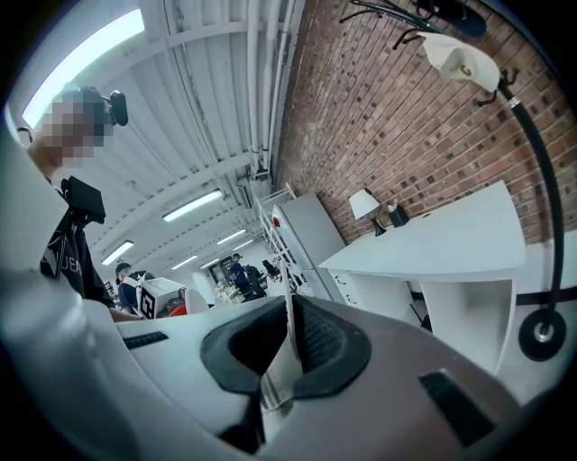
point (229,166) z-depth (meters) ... 2.269
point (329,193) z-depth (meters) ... 1.565
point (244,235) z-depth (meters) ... 5.047
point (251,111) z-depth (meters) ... 1.248
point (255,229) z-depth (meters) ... 5.000
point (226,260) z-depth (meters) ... 4.830
